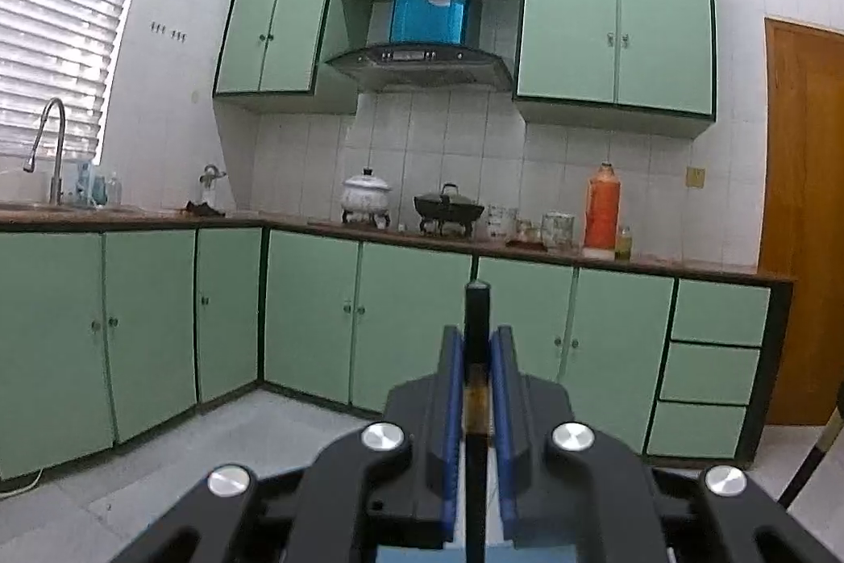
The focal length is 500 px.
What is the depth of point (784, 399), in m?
2.06
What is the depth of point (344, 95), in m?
2.40
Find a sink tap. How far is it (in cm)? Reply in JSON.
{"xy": [53, 191], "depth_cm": 129.3}
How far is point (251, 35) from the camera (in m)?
2.21
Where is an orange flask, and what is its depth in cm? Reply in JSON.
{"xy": [604, 188], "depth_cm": 178.3}
